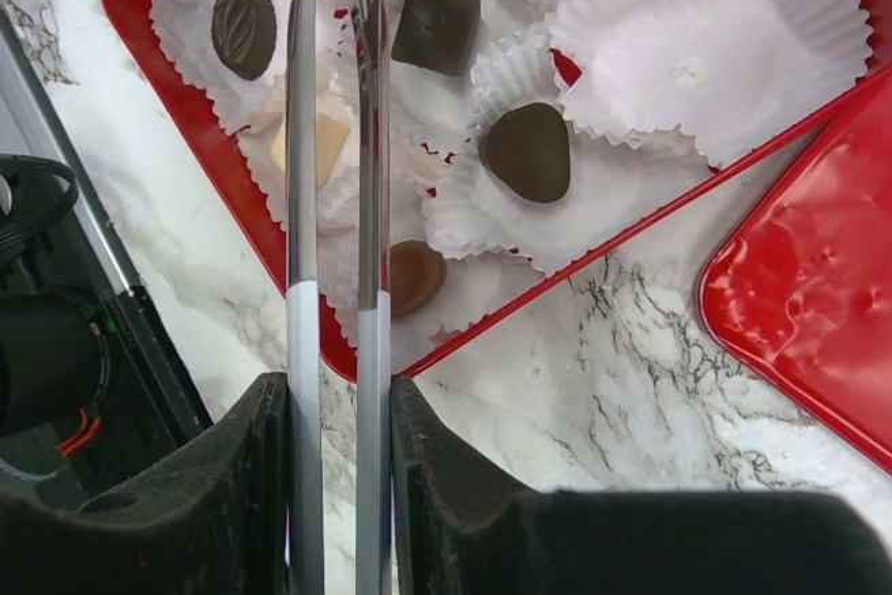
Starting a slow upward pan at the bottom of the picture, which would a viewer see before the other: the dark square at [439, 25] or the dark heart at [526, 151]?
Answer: the dark heart
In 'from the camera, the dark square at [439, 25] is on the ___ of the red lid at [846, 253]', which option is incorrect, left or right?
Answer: right
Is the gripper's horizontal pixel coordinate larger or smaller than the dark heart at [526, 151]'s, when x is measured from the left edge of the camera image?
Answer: smaller
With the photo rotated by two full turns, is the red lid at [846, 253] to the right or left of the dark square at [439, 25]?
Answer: right
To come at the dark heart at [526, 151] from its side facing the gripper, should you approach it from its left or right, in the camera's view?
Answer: left
